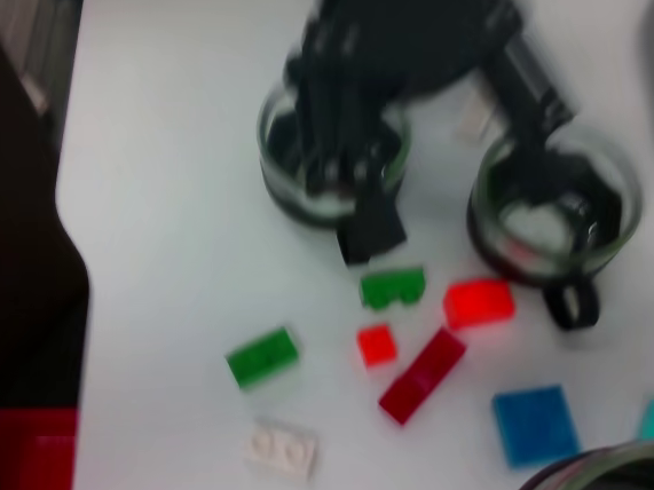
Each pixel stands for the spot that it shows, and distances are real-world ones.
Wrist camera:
The distance from the spot at pixel <408, 487> to the spot at pixel <187, 186> is 18.8 centimeters.
The camera is separated from the spot at pixel <9, 254> by 90.0 centimeters.
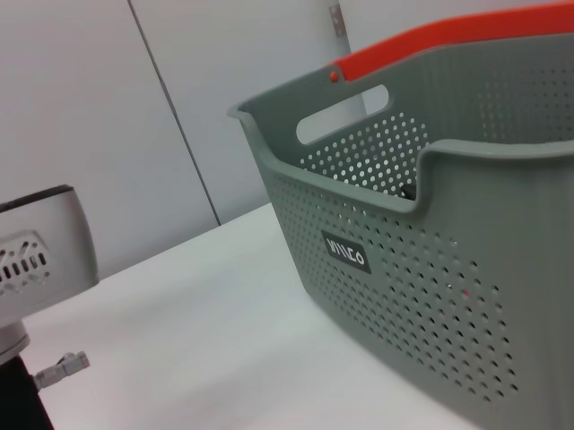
The distance from the spot at pixel <311, 199> to the spot at pixel <162, 30> is 44.4 centimeters.
The camera is separated from the spot at pixel <326, 68> by 51.8 centimeters.
